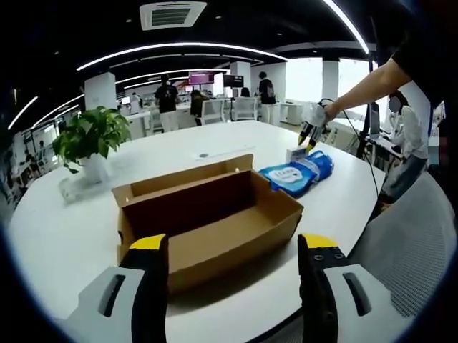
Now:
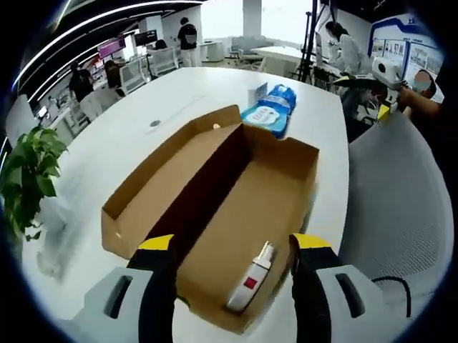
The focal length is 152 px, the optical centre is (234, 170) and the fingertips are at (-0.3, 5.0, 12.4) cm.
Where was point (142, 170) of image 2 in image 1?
[171, 177]
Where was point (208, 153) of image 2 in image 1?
[211, 180]
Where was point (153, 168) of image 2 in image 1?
[180, 181]
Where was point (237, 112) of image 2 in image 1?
[250, 160]
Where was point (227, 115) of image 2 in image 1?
[245, 161]
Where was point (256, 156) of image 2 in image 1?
[257, 201]
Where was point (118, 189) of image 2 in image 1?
[148, 179]
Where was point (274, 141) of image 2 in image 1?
[268, 190]
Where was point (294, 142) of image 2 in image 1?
[282, 194]
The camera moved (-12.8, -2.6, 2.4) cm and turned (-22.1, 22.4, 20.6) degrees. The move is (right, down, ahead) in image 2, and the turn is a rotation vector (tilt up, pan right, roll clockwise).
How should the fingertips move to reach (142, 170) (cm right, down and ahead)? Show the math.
Match in image 1: (171, 177)
Lens distortion: too large to triangulate
Depth ≈ 27.5 cm
Right of the camera ≈ -19.3 cm
Down from the camera ≈ 0.1 cm
Offset = (right, down, depth) − fingertips = (-19.3, 0.1, 27.5) − (-0.3, 5.0, 12.4) = (-19.0, -4.9, 15.1) cm
Between the fingers? no
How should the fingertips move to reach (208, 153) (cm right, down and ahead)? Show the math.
Match in image 1: (211, 180)
Lens distortion: small
Without the rotation = (211, 180) rotated by (22.1, -22.4, -20.6) degrees = (135, 139)
Disparity in x = 135 − 208 = -73 px
Pixels from centre = 135 − 234 = -99 px
Depth = (focal length × move right − pixels from centre × move ahead) / disparity = (152 × (-12.8) − (-99) × 2.4) / (-73) = (-1945.6 − (-237.6)) / (-73) = -1708 / (-73) = 23.4 cm
Right of the camera = (x − centre x) × depth / focal length = (208 − 234) × 23.4 / 152 = -4.0 cm
Down from the camera = (y − centre y) × depth / focal length = (153 − 170) × 23.4 / 152 = -2.6 cm
Offset = (right, down, depth) − fingertips = (-4.0, -2.6, 23.4) − (-0.3, 5.0, 12.4) = (-3.7, -7.6, 11.0) cm
Between the fingers? no
